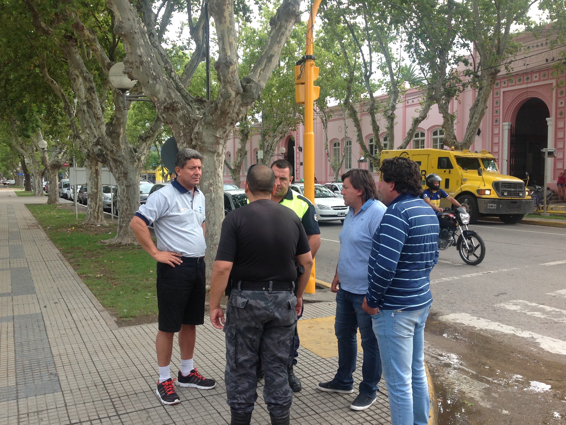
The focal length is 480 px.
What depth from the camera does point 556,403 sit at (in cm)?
395

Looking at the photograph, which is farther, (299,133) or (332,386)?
(299,133)

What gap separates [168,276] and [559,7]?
19.4 meters

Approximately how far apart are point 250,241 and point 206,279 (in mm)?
4663

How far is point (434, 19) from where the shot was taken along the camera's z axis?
18.6 meters

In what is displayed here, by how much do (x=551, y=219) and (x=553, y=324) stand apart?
1347cm

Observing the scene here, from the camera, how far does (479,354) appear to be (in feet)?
16.4

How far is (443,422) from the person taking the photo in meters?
3.68

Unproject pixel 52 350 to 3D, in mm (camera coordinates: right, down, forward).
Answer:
(-2290, 1368, 4808)

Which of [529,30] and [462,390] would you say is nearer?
[462,390]

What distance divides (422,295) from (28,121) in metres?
20.2

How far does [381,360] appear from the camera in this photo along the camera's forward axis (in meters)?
3.48

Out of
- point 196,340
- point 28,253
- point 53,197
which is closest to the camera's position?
point 196,340

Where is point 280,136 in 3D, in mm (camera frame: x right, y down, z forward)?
(-164, -4795, 30422)

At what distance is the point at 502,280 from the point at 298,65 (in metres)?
4.86

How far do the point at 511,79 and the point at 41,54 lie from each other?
20550mm

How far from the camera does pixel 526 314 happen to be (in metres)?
6.28

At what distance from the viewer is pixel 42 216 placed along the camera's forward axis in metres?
22.6

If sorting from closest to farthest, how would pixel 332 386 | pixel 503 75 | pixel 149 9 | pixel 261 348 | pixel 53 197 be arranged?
pixel 261 348 → pixel 332 386 → pixel 149 9 → pixel 503 75 → pixel 53 197

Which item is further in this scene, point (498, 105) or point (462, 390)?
point (498, 105)

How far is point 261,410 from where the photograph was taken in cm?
358

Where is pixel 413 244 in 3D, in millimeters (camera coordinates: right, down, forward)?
(767, 187, 2850)

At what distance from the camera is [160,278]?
3.70 metres
